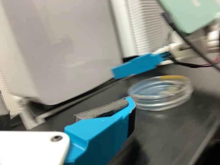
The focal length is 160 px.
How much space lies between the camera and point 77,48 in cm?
43.6

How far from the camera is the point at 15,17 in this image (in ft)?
1.093

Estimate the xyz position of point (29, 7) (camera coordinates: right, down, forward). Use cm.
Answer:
(-17.7, -16.6, 34.9)

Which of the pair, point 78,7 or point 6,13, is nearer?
point 6,13

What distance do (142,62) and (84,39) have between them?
0.197m

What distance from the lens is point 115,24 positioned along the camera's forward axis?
0.539 meters

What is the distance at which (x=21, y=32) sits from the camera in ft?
1.122

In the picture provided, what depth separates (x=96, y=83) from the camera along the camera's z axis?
19.06 inches

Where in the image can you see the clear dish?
(159,94)

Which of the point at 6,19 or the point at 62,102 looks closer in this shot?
the point at 6,19

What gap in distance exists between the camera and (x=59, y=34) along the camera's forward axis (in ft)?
1.309

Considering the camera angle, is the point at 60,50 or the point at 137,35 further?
the point at 137,35

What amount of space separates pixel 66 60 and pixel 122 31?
0.239 metres

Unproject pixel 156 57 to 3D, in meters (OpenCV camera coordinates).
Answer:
(0.095, -0.051, 0.323)

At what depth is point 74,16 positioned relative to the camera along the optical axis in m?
0.427

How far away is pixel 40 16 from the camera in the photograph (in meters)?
0.367

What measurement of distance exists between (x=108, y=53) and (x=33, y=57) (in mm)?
236

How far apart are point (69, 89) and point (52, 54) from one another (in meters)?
0.099
